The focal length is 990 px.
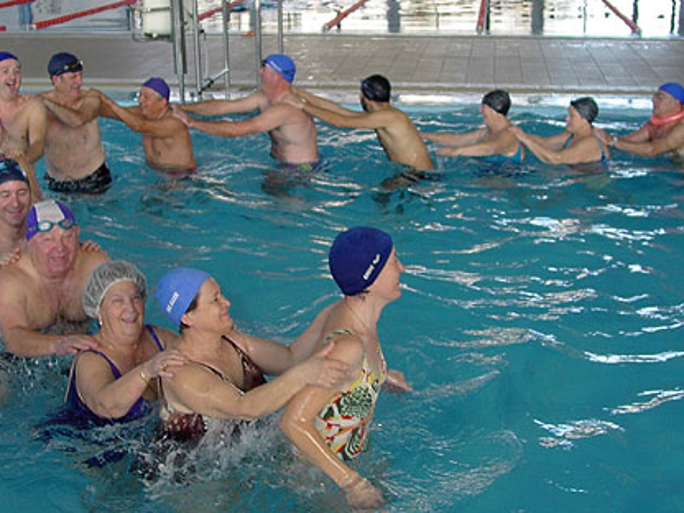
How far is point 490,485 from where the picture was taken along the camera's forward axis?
3.90 meters

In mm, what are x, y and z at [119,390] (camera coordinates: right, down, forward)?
(-744, 447, 3322)

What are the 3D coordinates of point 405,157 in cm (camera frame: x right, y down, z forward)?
(46, -73, 728)

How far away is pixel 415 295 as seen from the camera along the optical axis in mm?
5661

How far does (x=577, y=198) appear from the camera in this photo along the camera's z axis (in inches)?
282

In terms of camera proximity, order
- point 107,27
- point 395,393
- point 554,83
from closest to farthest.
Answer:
point 395,393 → point 554,83 → point 107,27

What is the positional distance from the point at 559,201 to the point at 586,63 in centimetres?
469

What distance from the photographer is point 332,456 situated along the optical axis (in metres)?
3.10

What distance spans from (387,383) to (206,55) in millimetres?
8241

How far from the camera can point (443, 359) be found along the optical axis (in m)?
4.90

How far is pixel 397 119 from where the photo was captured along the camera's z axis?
7000 mm

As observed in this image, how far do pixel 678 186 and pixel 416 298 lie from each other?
276 centimetres

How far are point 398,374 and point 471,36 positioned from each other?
9.83 metres

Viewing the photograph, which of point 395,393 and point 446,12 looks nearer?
point 395,393

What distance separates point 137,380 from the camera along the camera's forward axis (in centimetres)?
326

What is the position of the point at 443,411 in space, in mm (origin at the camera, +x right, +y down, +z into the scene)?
(439, 674, 4361)

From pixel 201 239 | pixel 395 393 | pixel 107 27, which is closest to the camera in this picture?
pixel 395 393

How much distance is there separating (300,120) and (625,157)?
2.57 meters

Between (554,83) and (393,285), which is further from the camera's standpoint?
(554,83)

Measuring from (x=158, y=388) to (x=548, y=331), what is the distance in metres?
2.31

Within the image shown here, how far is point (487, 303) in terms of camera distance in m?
5.56

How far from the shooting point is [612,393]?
15.0 feet

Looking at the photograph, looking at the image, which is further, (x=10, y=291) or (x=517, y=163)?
(x=517, y=163)
